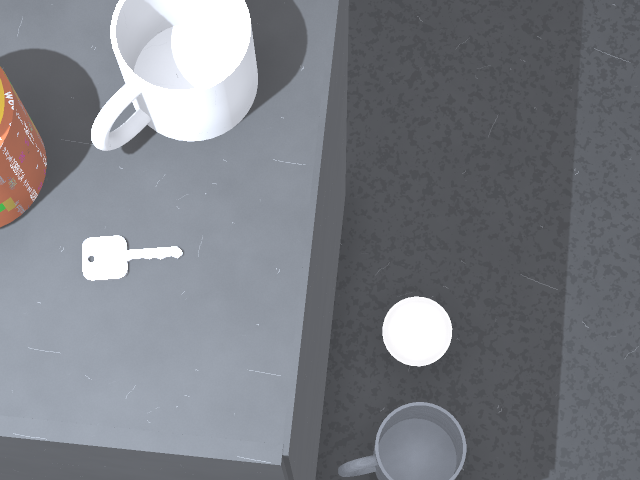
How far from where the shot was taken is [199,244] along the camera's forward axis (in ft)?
2.829

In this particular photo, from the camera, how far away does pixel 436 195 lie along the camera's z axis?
152.2cm

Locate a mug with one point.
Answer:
[180,61]

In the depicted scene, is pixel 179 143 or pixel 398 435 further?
pixel 398 435

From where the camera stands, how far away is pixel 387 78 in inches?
61.36

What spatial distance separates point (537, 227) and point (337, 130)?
1.520 ft

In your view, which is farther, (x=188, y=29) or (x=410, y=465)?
(x=410, y=465)

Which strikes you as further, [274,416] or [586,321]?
[586,321]

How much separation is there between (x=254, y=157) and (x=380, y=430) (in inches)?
21.80

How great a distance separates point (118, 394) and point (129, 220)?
0.103 meters

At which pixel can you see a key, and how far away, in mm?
(117,257), 858 mm

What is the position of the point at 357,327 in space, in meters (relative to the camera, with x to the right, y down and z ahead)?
(0.038, 0.088, 1.485)

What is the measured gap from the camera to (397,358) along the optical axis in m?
1.437

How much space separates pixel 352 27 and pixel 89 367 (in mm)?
808

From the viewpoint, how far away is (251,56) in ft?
2.739

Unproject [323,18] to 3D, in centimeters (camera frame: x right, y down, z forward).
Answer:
(0.2, -13.5, 90.1)

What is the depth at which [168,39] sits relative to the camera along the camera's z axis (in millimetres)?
894

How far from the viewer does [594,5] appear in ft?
5.180

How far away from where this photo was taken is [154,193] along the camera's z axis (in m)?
0.871
